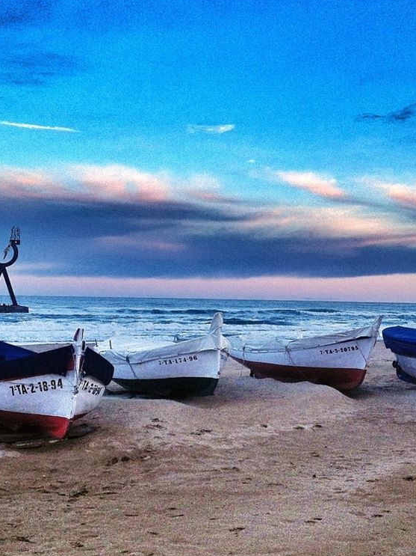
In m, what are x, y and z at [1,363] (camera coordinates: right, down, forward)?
(-2.95, 1.23, 9.16)

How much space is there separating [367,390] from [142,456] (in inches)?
297

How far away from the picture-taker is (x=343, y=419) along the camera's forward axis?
11.0 meters

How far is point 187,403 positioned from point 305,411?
2.39 meters

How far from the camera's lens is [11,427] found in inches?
380

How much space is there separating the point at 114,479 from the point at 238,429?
286 cm

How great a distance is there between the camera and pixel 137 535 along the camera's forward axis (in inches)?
228

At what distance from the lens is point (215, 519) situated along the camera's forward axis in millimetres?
6165

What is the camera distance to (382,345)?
87.1ft

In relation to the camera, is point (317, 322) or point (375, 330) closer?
point (375, 330)

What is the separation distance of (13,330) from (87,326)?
455 centimetres

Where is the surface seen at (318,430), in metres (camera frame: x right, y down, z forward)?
(1.85, 2.54, 10.15)

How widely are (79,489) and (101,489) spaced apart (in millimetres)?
246

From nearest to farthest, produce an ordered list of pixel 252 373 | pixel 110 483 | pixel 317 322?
1. pixel 110 483
2. pixel 252 373
3. pixel 317 322

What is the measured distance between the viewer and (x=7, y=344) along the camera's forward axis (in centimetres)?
1085

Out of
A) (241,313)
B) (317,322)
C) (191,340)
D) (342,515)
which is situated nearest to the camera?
(342,515)

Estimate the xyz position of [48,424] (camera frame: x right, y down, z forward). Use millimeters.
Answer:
(-2291, 2123, 9195)

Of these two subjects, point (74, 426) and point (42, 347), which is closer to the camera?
point (74, 426)

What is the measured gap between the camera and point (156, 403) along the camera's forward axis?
10968mm

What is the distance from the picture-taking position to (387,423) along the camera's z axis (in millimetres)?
10721

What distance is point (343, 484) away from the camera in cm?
721

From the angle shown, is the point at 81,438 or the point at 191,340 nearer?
the point at 81,438

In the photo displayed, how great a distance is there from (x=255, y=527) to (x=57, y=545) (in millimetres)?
1773
